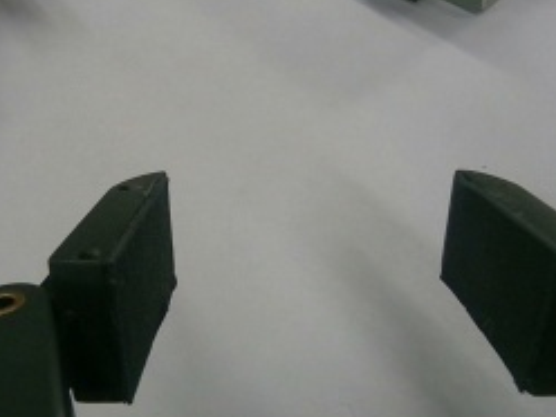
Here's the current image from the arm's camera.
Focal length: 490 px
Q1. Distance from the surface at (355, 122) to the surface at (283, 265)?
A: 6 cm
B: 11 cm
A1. A: 6 cm

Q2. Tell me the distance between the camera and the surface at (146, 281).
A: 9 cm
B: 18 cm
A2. A: 9 cm

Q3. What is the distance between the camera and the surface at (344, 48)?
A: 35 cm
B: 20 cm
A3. B: 20 cm

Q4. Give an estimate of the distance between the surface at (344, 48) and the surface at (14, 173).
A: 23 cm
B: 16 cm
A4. B: 16 cm

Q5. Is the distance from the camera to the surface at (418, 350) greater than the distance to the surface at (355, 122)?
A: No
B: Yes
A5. A: No

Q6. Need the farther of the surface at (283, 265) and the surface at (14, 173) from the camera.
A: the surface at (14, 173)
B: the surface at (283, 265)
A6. A: the surface at (14, 173)

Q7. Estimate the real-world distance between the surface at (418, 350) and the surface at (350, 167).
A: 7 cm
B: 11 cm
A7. A: 7 cm

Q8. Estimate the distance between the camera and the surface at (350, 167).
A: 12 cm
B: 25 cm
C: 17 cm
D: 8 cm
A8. C: 17 cm

